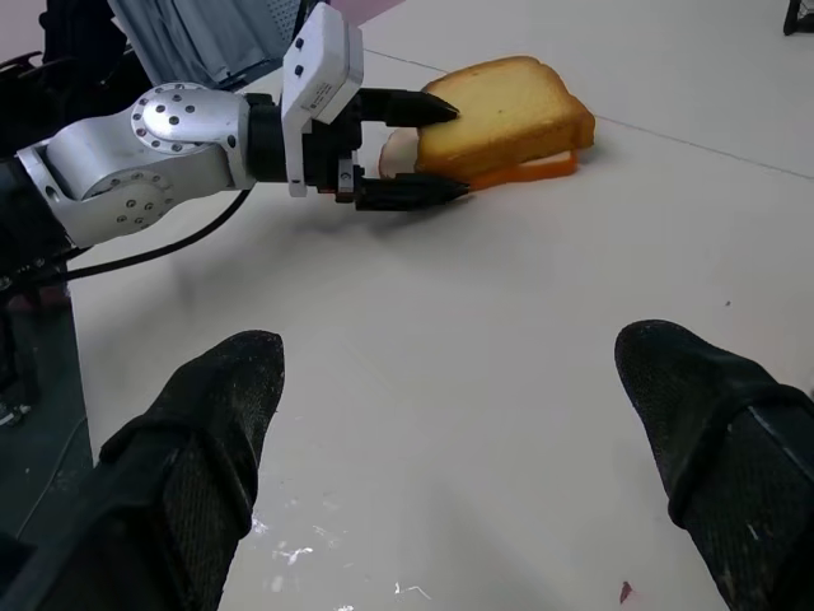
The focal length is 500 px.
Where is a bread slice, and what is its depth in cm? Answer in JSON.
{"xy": [522, 117], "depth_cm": 32.1}
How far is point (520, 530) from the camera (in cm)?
18.2
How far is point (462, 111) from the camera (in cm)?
34.8
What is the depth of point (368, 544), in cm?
19.5
